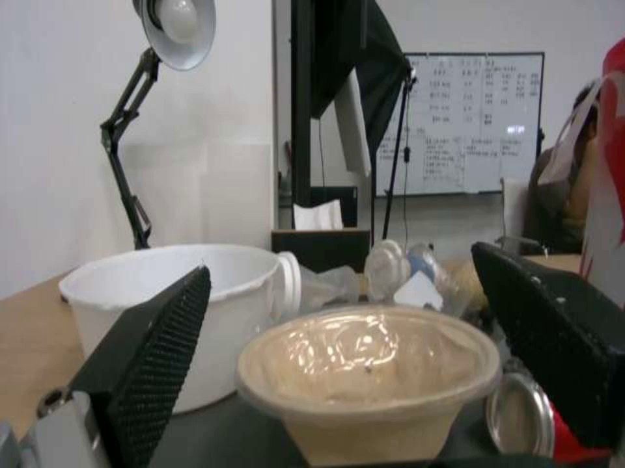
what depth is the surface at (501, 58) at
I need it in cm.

The depth is 254.2cm.

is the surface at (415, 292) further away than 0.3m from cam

Yes.

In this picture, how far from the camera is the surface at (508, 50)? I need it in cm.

Estimated at 256.4cm.

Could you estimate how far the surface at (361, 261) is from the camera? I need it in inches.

Maybe 28.3in.

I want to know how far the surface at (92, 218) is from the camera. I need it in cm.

Roughly 75.1cm from the viewpoint.

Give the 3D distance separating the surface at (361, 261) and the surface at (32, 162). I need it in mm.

approx 780mm

